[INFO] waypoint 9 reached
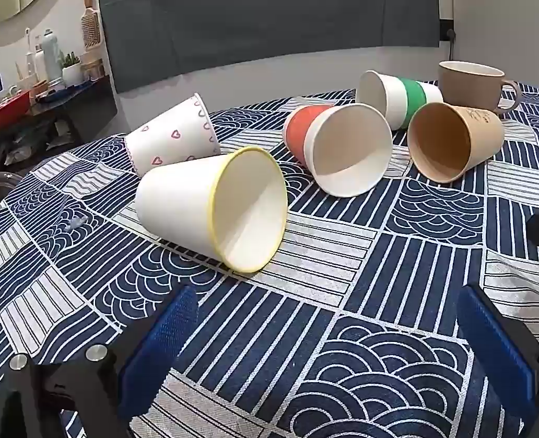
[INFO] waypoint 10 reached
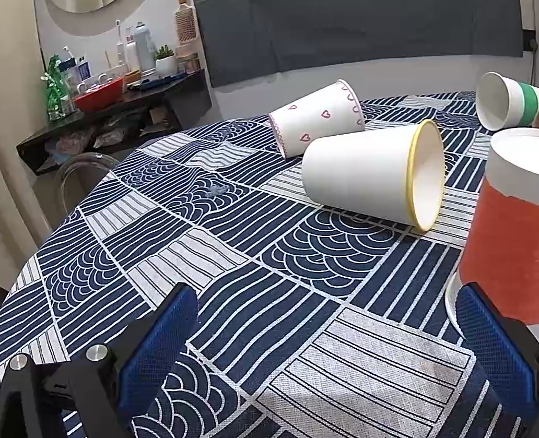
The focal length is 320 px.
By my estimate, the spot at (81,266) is 26 cm from the camera.
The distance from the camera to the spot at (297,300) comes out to 18 cm.
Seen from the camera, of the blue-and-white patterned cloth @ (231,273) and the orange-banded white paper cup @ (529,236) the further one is the blue-and-white patterned cloth.
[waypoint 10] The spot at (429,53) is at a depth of 87 cm.
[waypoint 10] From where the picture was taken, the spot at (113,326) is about 19 cm away.
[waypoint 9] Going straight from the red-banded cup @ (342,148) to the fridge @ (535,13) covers 89 cm.
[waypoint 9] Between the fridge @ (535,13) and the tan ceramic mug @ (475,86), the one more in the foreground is the tan ceramic mug.
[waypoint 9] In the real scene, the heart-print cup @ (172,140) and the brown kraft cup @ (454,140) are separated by 27 cm, point to point.
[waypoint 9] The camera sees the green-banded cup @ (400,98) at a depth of 30 cm.
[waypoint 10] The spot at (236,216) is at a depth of 27 cm.
